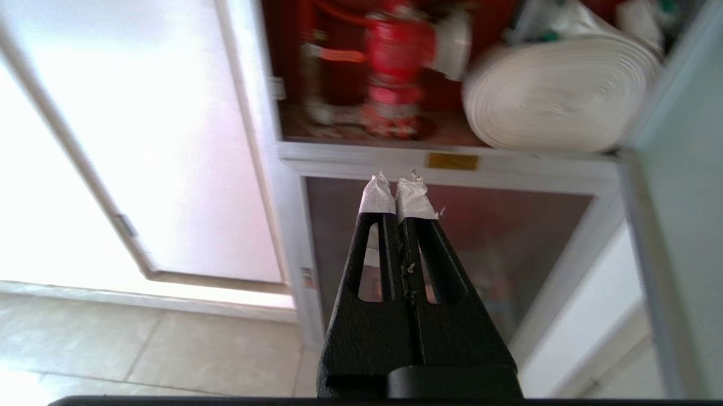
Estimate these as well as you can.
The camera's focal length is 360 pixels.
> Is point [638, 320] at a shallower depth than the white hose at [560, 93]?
No
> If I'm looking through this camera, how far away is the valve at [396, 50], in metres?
0.573 metres
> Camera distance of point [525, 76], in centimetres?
58.2 centimetres
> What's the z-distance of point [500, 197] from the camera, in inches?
27.6 inches
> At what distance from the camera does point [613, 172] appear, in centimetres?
63.0 centimetres
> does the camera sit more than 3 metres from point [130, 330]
No
